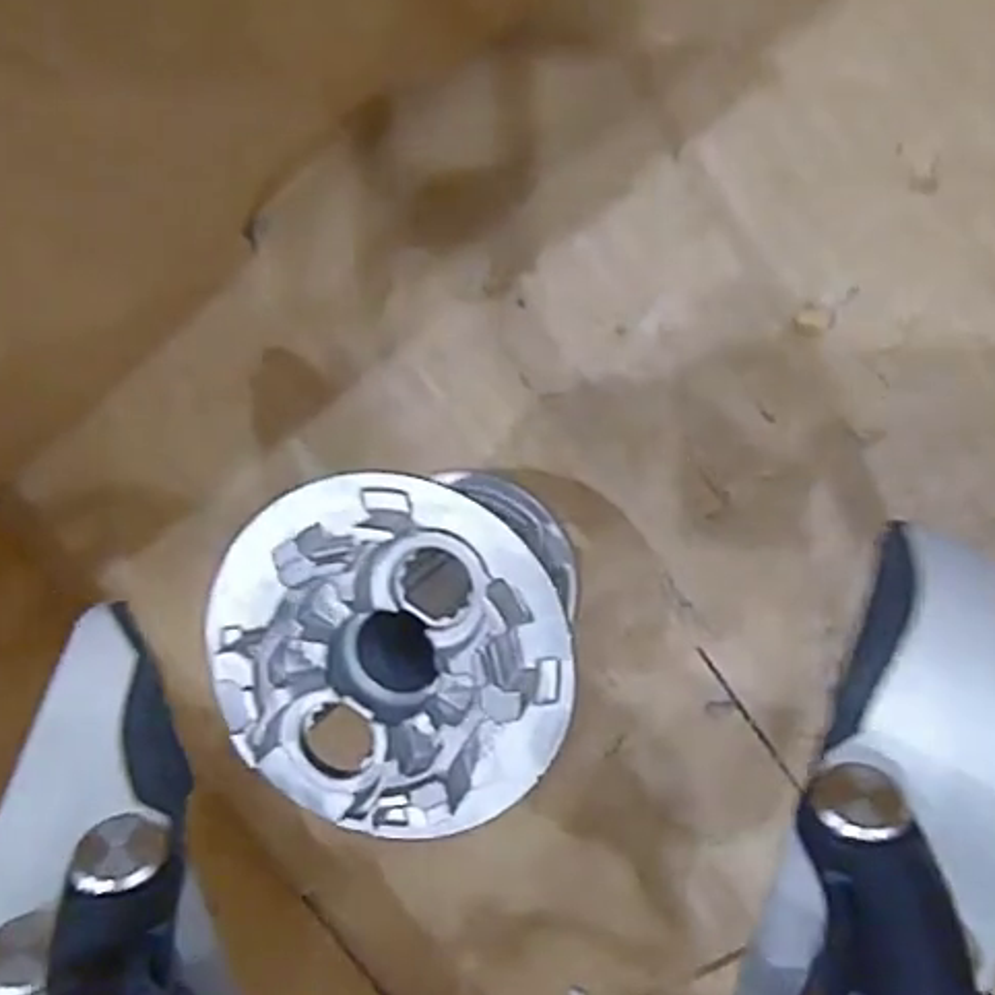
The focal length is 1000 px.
How far back from the lens is the toothed metal wheel at x=382, y=620, in mm?
Roughly 153 mm.
the toothed metal wheel at x=382, y=620 how wide
Answer in mm.
Roughly 57 mm.
